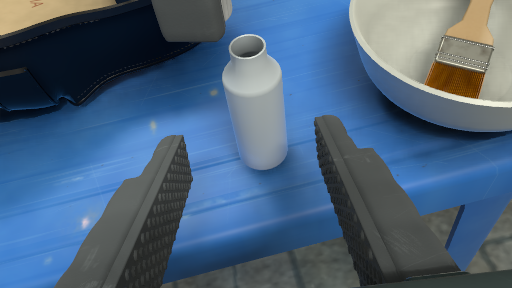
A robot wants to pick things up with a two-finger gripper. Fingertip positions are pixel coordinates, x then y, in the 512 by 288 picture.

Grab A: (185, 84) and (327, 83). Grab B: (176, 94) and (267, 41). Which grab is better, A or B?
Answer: A

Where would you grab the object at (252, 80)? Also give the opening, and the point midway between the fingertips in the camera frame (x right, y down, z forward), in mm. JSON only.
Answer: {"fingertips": [[220, 75], [293, 113]], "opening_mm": 50, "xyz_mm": [0, -27, 233]}

